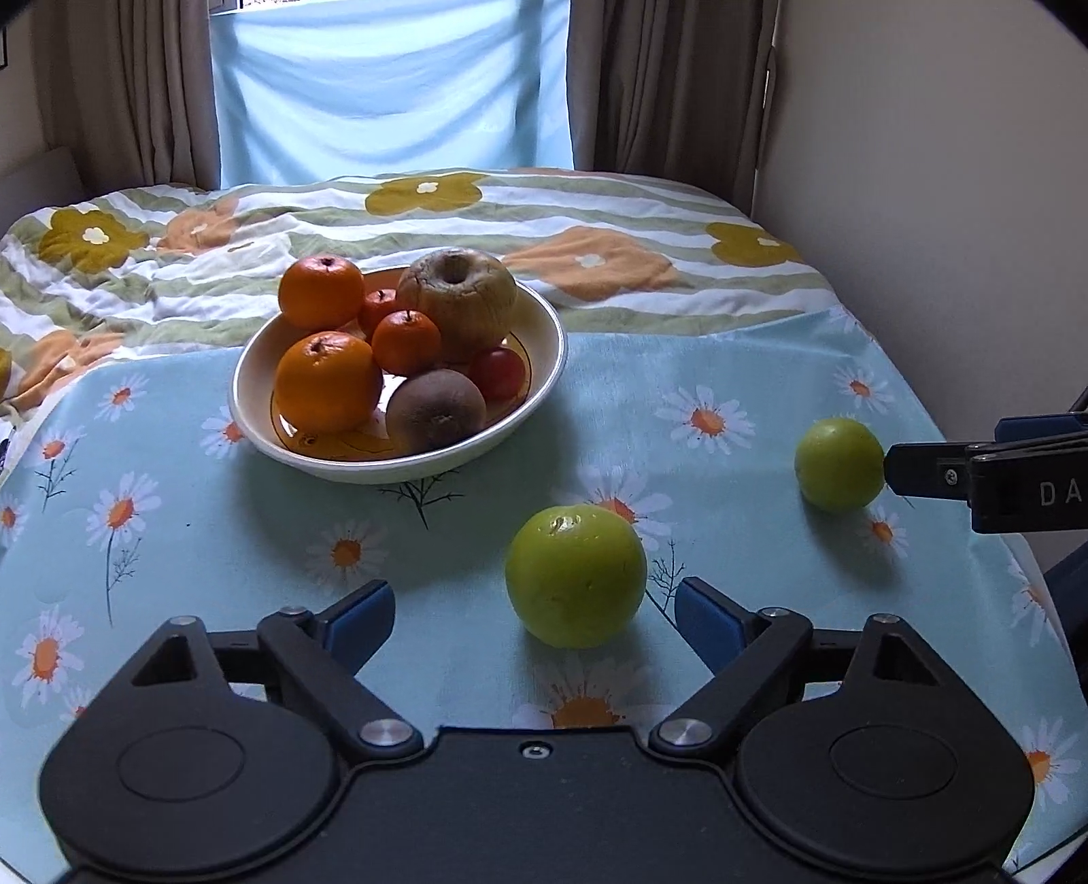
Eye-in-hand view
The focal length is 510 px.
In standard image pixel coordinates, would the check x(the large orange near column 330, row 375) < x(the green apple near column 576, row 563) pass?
yes
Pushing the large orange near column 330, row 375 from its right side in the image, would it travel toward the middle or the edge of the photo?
the edge
